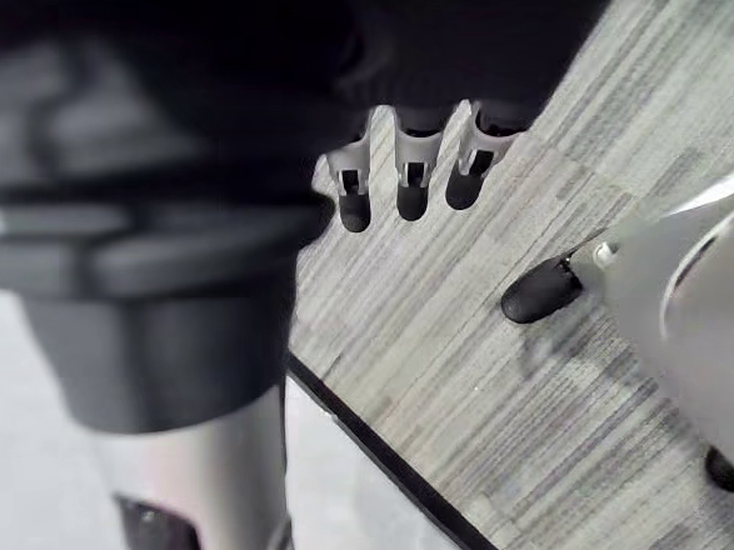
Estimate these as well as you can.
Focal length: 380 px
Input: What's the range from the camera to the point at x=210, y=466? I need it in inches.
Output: Roughly 2.5in.
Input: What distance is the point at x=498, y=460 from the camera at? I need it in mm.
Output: Roughly 585mm.
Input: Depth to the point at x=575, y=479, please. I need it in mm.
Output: Roughly 542mm.
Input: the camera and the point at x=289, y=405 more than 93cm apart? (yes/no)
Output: No.
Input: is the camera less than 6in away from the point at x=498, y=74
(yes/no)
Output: Yes.
